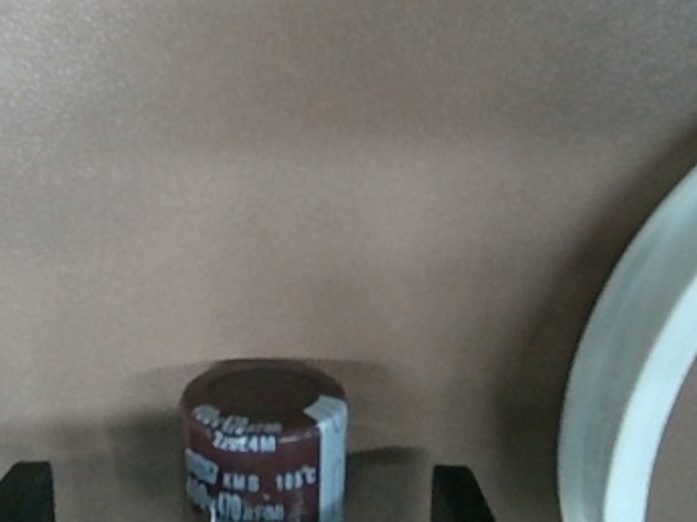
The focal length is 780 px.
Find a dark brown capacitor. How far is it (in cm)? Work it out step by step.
Position in the image: (260, 508)
Edge pixels: (185, 512), (344, 512)
Span in the image = 344 - 185 = 159 px
True span ≈ 2.8 cm
Distance from the camera = focal length × true span / span in the image = 780 × 2.8 / 159 = 13.7 cm
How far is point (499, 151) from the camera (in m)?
0.14
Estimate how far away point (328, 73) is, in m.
0.14
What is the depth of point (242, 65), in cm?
14.0
